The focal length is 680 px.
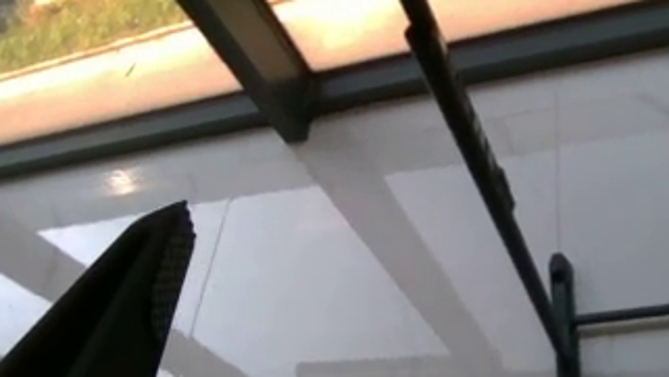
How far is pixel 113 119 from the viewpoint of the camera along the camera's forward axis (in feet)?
5.063

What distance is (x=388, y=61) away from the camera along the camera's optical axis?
1281 mm

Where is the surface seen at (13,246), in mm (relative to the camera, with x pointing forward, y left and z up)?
(1507, 678, -128)

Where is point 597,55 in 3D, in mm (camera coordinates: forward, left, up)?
(1117, -439, 222)

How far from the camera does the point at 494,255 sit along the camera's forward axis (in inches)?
40.90

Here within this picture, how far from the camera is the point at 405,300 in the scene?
1.052m

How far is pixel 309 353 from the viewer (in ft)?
3.503

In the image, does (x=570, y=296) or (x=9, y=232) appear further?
(x=9, y=232)

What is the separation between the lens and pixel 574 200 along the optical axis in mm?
1023

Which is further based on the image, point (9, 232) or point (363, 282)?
point (9, 232)

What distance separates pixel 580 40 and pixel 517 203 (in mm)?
294

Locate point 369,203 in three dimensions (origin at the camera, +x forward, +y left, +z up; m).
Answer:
(1.171, -0.063, -0.026)

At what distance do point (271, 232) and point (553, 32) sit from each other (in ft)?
1.954

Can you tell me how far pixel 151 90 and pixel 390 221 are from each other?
2.149 ft

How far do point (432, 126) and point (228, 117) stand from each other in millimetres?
414

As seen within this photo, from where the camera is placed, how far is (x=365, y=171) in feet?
3.967

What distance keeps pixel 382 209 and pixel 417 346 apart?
0.256 metres

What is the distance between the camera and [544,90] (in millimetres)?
1139

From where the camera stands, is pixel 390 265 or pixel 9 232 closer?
pixel 390 265

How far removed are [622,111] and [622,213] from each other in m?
0.181

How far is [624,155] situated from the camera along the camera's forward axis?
3.356 feet
